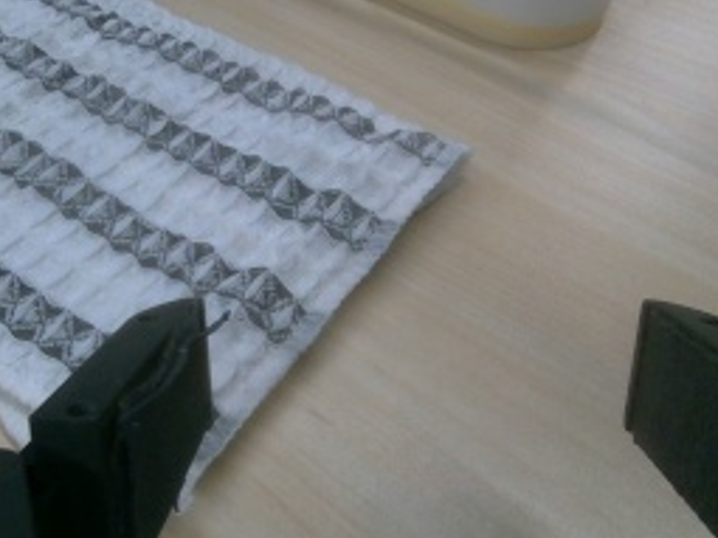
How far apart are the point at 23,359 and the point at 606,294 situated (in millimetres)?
151

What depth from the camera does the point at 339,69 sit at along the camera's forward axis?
0.23 metres

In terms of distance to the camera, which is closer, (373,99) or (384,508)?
(384,508)

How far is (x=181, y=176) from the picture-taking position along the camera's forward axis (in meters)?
0.19

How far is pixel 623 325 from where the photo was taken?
157mm

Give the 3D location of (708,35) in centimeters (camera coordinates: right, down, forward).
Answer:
(13.6, -9.1, 23.9)

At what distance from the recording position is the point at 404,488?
0.13 m

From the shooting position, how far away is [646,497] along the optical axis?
130 millimetres

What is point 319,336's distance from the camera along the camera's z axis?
0.512ft

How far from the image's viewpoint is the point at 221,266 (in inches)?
6.64

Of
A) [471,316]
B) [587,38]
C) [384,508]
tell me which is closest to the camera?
[384,508]

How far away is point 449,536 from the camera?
0.13m

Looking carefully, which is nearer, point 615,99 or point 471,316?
point 471,316

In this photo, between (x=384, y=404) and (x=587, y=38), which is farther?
(x=587, y=38)

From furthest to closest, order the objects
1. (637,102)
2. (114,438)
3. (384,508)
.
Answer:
(637,102), (384,508), (114,438)

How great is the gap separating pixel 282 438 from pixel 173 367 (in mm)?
64

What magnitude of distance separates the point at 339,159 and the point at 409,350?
0.237ft

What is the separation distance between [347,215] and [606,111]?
0.331 feet

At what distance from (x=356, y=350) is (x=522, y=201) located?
7.1 centimetres

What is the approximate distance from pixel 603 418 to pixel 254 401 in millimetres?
82

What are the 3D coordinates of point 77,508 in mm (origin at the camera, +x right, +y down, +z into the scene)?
(-30, 26, 65)

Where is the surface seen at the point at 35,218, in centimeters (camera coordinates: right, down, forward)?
(-9.4, -1.5, 17.8)

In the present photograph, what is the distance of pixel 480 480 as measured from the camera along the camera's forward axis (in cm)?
13.3
